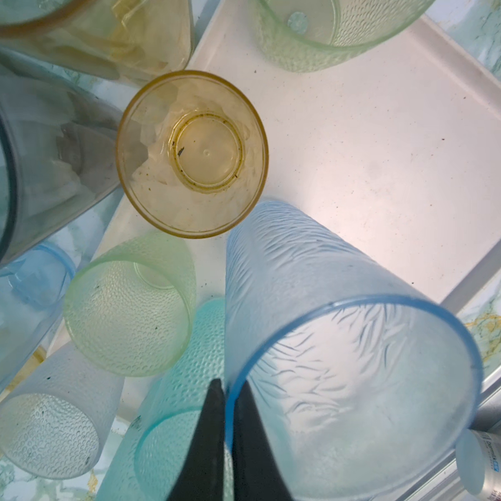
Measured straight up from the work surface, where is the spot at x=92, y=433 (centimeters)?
It's 8.3 cm up.
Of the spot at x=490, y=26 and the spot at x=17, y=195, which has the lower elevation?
The spot at x=490, y=26 is lower.
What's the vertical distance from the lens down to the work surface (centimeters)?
It's 21.8 cm up.
